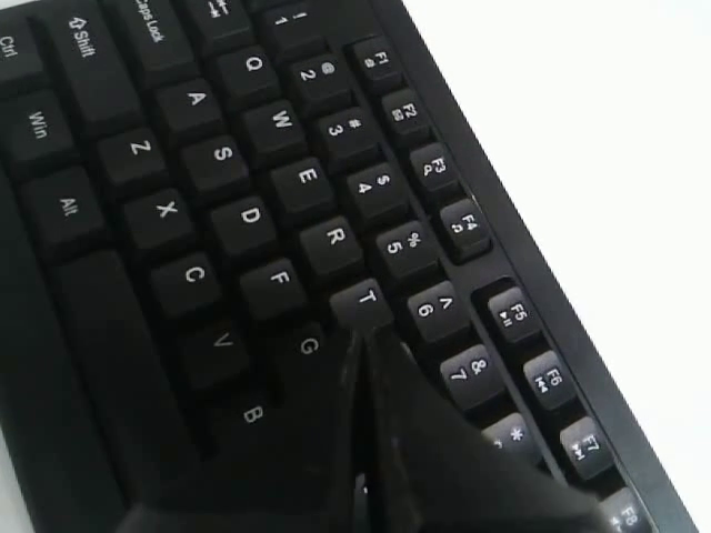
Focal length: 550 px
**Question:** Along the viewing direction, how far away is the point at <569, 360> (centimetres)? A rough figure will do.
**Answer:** 15

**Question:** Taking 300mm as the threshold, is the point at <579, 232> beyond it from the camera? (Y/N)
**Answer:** N

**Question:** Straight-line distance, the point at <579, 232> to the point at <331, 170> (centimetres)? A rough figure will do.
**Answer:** 9

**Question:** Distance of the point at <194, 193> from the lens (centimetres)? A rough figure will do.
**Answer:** 15

